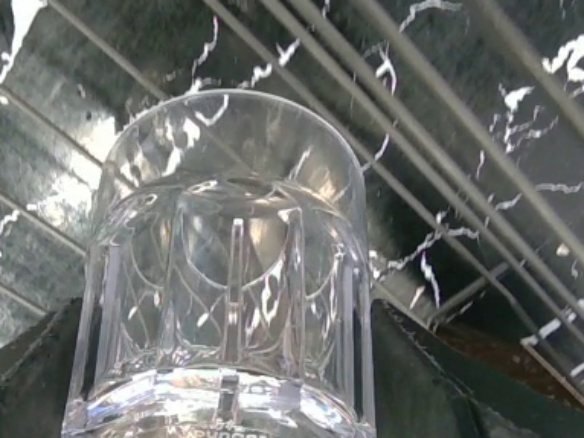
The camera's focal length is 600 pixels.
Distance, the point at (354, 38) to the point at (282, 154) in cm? 8.1 centimetres
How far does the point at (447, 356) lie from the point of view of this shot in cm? 10.3 centimetres
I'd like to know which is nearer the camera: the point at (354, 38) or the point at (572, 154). the point at (354, 38)
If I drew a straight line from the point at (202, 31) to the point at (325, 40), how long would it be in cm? 4.1 centimetres
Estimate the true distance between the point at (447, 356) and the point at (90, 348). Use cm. 7.1 centimetres
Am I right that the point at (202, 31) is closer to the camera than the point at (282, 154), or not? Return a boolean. false
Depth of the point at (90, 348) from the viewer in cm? 12.2 centimetres
